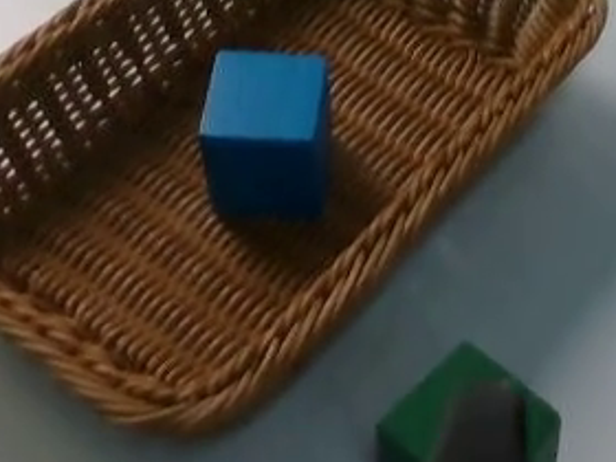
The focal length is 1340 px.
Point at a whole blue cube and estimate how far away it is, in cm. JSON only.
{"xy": [267, 126], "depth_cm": 56.2}
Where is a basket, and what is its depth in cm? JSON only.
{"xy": [40, 192], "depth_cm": 60.1}
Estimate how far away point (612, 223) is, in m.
0.616
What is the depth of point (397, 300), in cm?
58.5
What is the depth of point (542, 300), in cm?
58.7
